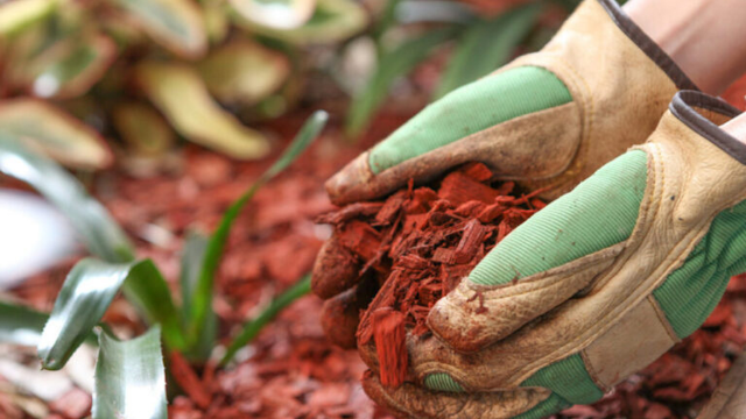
Input: In the actual world, the glove finger @ <473, 133> is how far from the wilted yellow leaf @ <197, 111>, in millimeters?
Output: 398 mm
Input: If you measured the glove finger @ <473, 133> with a tape, what would you get along its longest side, in millimeters?
Output: 116 mm
Input: Any idea how wide the wilted yellow leaf @ <197, 111> is, in millimeters?
Output: 41 mm
Input: please estimate depth for the green plant leaf @ <232, 213>
Answer in millimeters.
Output: 454 mm
Input: Give me the width of the glove finger @ <473, 133>, please. Answer in millimeters.
Output: 42 mm
Input: What's the camera depth reading for the wilted yellow leaf @ <197, 111>, in millimeters?
Output: 750 mm
